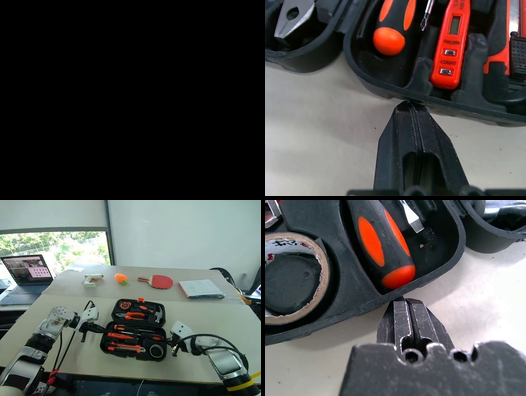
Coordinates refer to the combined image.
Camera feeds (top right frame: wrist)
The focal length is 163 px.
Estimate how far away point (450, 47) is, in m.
0.100
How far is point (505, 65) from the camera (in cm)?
10.0
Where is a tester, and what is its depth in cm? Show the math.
Pixel: (450, 44)
Endpoints: (438, 41), (465, 46)
Apparent span = sqrt((465 - 438)**2 + (46 - 41)**2) = 27 px
Real span ~ 1.7 cm
Distance from the camera = focal length * real span / apparent span = 163 * 1.7 / 27 = 10.3 cm
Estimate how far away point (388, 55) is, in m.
0.106
